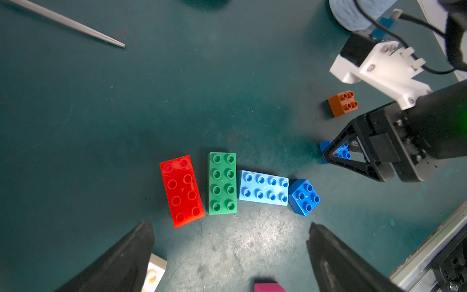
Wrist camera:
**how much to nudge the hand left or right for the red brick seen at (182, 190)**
left 5.1 cm

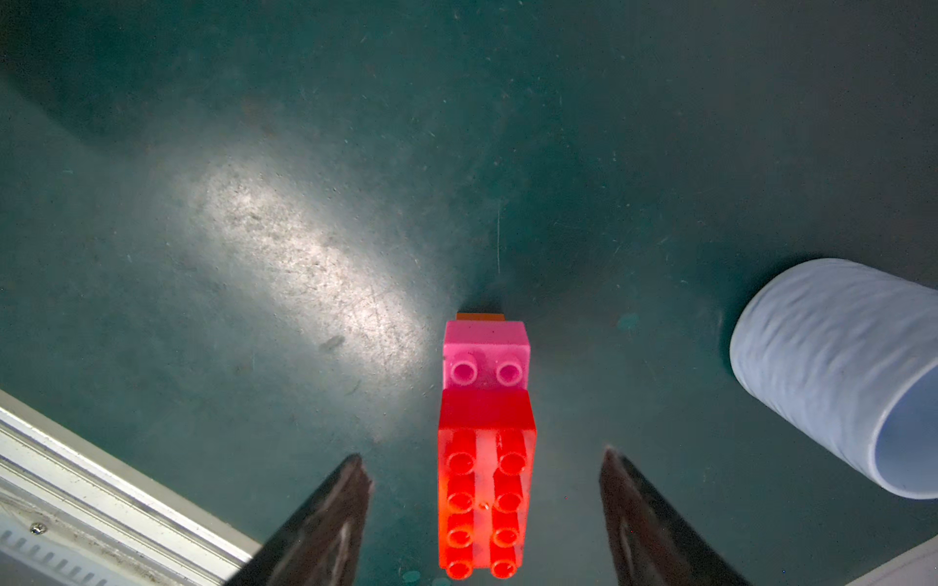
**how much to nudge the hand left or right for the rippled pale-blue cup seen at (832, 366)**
right 19.4 cm

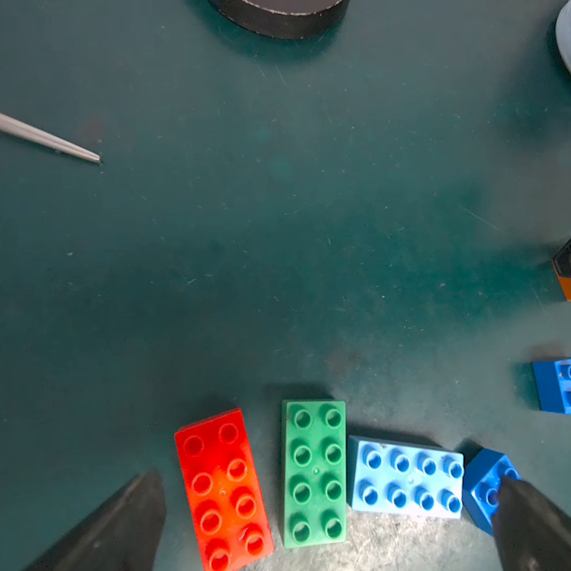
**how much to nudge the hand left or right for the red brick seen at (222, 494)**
left 5.0 cm

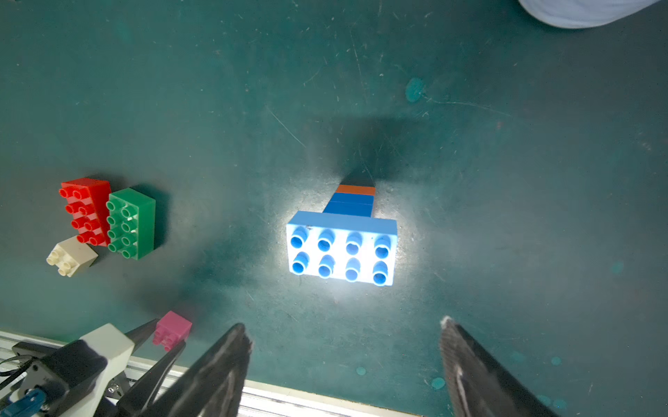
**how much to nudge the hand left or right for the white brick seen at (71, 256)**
left 31.6 cm

